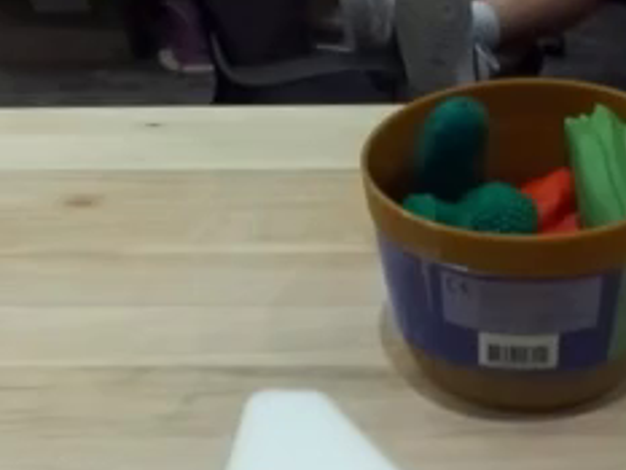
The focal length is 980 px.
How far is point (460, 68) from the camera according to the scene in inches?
56.64

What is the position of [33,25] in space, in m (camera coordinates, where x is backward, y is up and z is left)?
(-3.092, 0.604, 0.788)

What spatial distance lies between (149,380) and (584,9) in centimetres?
148.3

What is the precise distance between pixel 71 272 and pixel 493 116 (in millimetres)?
241

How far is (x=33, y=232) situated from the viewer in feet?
1.947

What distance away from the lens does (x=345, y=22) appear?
57.05 inches

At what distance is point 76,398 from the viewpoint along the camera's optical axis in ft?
1.528

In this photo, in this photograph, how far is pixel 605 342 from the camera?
0.382 meters

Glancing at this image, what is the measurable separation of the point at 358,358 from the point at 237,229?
13.9 cm

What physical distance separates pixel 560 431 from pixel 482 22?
1256 millimetres

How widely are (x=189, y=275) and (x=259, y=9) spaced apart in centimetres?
101.7

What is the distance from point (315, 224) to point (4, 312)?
16.5 cm

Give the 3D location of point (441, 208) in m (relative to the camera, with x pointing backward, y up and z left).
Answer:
(-0.397, 0.011, -0.053)

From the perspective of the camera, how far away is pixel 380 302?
496mm

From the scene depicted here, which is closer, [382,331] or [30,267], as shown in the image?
[382,331]

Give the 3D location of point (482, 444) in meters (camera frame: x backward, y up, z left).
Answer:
(-0.402, -0.088, -0.071)

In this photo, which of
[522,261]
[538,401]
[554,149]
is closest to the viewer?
[522,261]

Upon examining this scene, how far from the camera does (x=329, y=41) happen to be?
1533 mm

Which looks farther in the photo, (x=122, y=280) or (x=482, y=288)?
(x=122, y=280)

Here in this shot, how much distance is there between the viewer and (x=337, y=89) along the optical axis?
148.3 centimetres

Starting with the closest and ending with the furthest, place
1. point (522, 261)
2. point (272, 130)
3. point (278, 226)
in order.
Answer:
point (522, 261)
point (278, 226)
point (272, 130)

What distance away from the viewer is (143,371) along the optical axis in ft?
1.556

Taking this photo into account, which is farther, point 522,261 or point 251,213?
point 251,213
